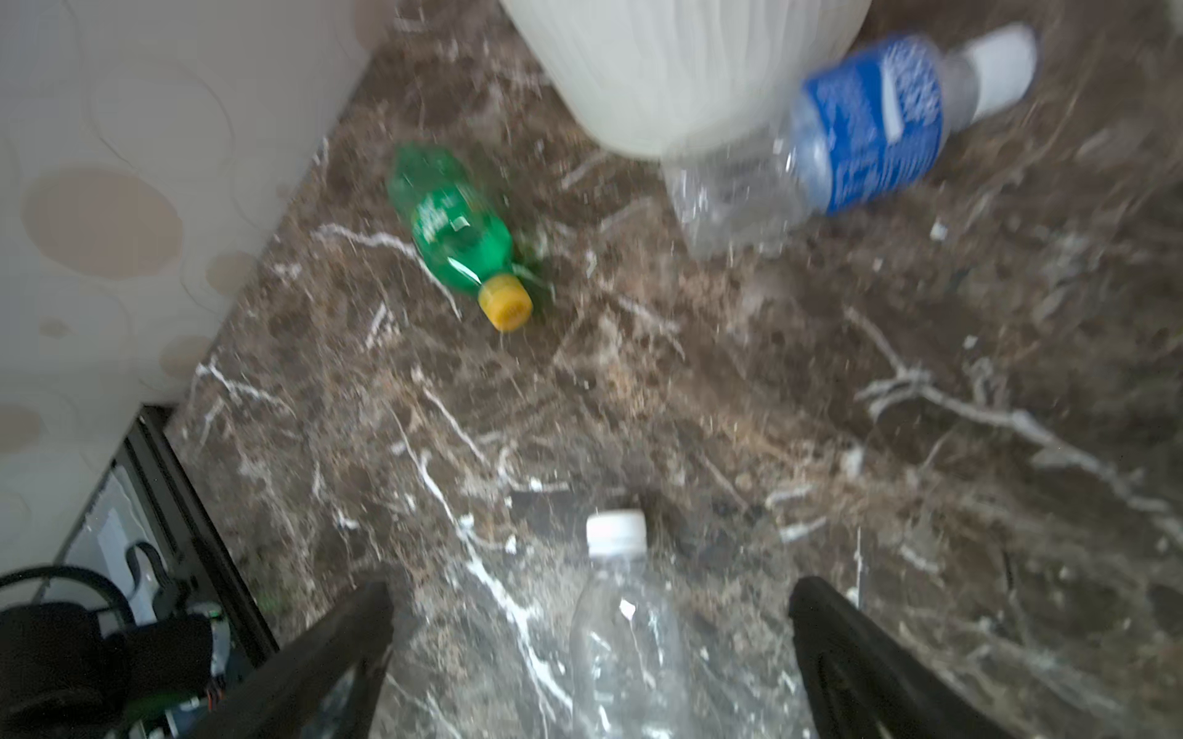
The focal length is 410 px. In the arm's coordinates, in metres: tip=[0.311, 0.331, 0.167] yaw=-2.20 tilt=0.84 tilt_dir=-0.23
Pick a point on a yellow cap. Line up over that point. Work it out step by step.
Yellow cap: pixel (503, 298)
Spot straight below the gripper: (697, 540)
Error right in the picture ~ -0.106 m
Error up in the picture ~ 0.137 m
Picture right, in the arm's axes = (cos(yaw), sin(yaw)) = (cos(-2.20), sin(-2.20)) = (-0.589, -0.808)
Picture up, in the arm's axes = (-sin(yaw), cos(yaw)) = (0.808, -0.589)
Move = error right * picture right + error up * picture up = -0.106 * (-0.589, -0.808) + 0.137 * (0.808, -0.589) = (0.173, 0.005) m
New position = tip + move = (0.311, 0.331) + (0.173, 0.005) = (0.484, 0.336) m
Distance to move = sqrt(0.173**2 + 0.005**2) = 0.173 m
Already lined up (within 0.02 m)? 0.173 >= 0.02, so no
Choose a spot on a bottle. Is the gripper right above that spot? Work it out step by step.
Bottle: pixel (630, 699)
Spot straight below the gripper: (697, 540)
Error right in the picture ~ -0.042 m
Error up in the picture ~ -0.076 m
Picture right, in the arm's axes = (cos(yaw), sin(yaw)) = (cos(-2.20), sin(-2.20)) = (-0.589, -0.808)
Picture up, in the arm's axes = (-sin(yaw), cos(yaw)) = (0.808, -0.589)
Move = error right * picture right + error up * picture up = -0.042 * (-0.589, -0.808) + (-0.076) * (0.808, -0.589) = (-0.037, 0.079) m
New position = tip + move = (0.311, 0.331) + (-0.037, 0.079) = (0.274, 0.410) m
Distance to move = sqrt((-0.037)**2 + 0.079**2) = 0.087 m
Lined up (within 0.02 m)? 0.087 >= 0.02, so no
